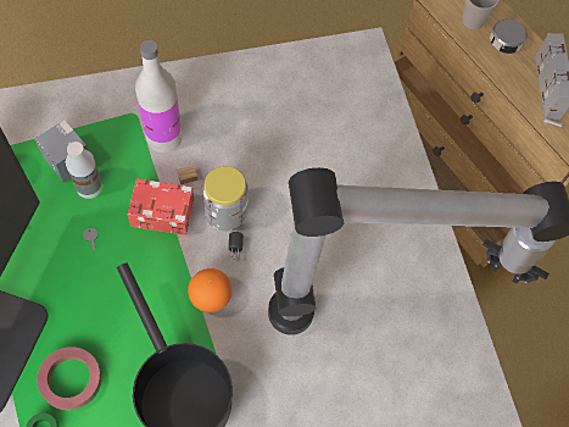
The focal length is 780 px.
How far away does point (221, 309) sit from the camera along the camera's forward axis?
1.455m

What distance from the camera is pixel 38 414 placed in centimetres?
136.6

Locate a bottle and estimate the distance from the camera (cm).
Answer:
(157, 101), 146.2 cm

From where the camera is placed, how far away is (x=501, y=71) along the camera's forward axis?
1.934m

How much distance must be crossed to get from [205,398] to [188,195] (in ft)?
1.280

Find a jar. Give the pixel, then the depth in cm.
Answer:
(226, 198), 145.1 cm

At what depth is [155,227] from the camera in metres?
1.537

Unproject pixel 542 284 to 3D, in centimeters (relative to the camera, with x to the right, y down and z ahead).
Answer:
(75.0, 20.7, 226.0)

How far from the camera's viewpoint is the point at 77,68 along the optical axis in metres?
2.503

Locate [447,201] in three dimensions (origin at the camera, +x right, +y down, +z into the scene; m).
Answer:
(0.233, -0.016, 1.116)

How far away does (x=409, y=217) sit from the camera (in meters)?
1.099

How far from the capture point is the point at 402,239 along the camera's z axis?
1.570 meters

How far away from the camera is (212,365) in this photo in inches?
55.83
